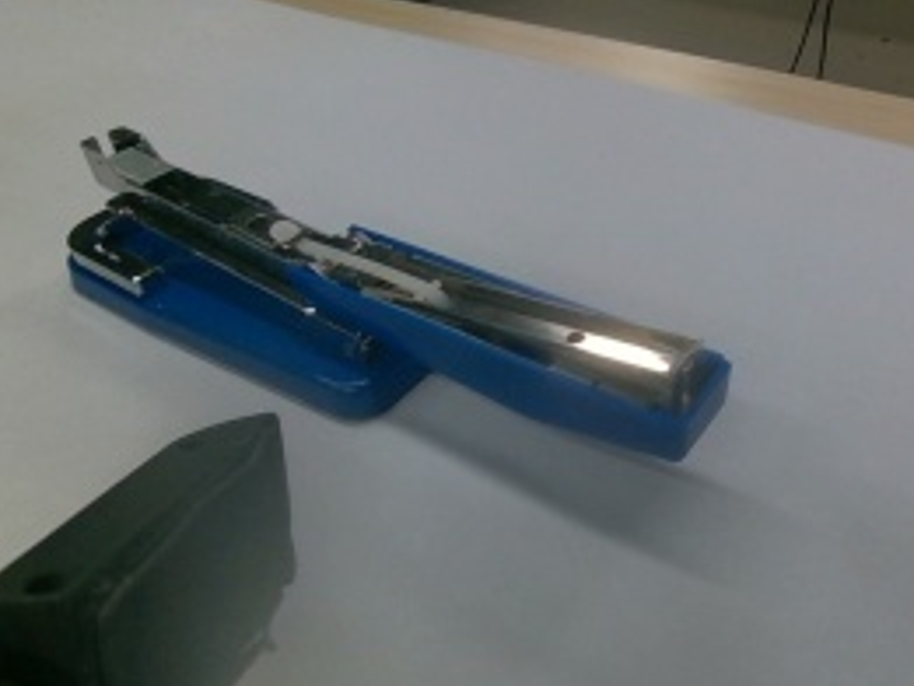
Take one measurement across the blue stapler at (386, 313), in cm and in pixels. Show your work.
True size ≈ 4.8 cm
Opposite edges: (348, 419), (412, 245)
Size in the image = √((412 - 348)² + (419 - 245)²) = 185 px
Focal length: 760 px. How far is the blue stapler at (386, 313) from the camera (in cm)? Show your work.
Depth = focal length × true size / size in the image = 760 × 4.8 / 185 = 19.7 cm
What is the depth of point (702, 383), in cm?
15.6
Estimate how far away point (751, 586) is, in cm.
16.0
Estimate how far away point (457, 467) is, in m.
0.186
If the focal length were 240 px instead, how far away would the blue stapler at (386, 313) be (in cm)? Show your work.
Depth = focal length × true size / size in the image = 240 × 4.8 / 185 = 6.2 cm
